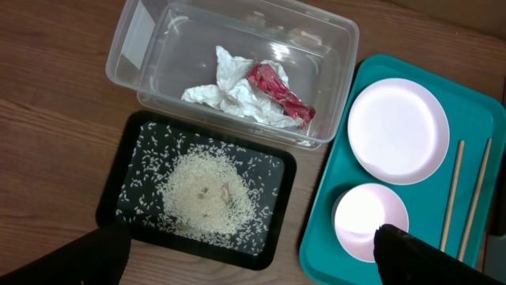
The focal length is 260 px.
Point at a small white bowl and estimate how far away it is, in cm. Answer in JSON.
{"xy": [369, 207], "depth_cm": 44.6}
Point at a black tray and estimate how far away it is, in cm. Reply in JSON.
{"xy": [145, 233], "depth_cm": 40.7}
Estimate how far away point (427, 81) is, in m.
0.48
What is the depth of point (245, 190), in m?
0.43
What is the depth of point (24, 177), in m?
0.40
